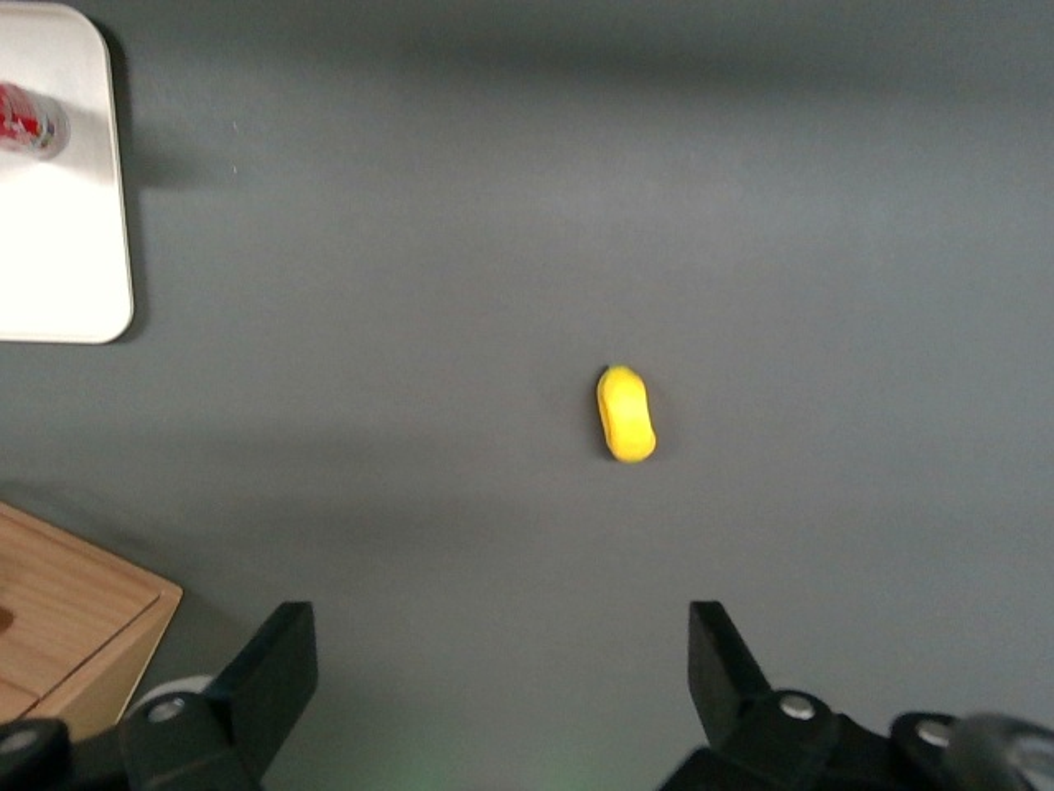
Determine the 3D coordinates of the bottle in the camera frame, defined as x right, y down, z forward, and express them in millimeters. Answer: (-389, -212, 481)
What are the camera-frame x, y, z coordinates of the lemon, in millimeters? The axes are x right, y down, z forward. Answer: (77, 15, 540)
